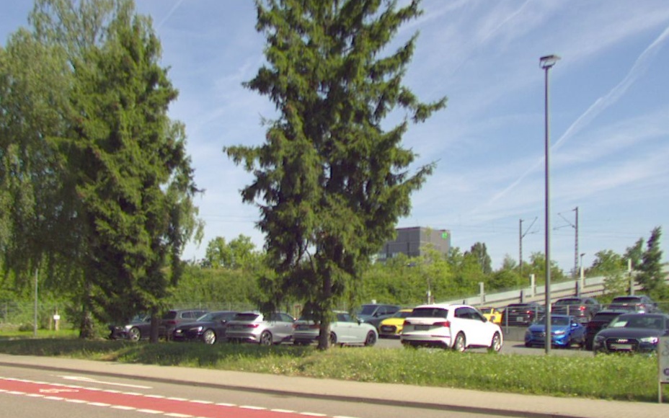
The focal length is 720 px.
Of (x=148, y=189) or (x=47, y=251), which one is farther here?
(x=47, y=251)

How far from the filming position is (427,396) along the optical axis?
50.4 ft

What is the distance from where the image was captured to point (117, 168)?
24449mm

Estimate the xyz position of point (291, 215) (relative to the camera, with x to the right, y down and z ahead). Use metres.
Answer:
(-1.21, 0.18, 20.14)

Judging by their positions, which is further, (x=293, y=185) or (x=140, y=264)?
(x=140, y=264)

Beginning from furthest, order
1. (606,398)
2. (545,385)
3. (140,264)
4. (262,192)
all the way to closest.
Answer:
(140,264), (262,192), (545,385), (606,398)

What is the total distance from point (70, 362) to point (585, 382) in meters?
16.7

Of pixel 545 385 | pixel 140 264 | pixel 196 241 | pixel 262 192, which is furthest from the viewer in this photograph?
pixel 196 241

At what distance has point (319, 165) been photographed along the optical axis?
2122 centimetres

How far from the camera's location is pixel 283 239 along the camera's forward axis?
20.4 metres

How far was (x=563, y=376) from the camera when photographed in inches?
642

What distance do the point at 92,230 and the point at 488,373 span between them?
1514 cm

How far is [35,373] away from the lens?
69.3 feet

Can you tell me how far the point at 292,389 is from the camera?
55.1 feet

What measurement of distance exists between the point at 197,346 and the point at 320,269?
7.59 m

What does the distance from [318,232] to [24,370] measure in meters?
11.0

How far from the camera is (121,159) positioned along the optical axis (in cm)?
2447

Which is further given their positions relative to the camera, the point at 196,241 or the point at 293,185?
the point at 196,241

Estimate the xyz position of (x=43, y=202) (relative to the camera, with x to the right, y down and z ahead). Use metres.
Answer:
(-11.73, -0.35, 28.11)

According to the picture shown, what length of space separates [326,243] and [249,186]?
2721 mm

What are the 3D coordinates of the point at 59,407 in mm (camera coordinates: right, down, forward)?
(-4909, 3411, 12097)

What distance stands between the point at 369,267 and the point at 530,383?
6.39 meters

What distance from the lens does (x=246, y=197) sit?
816 inches
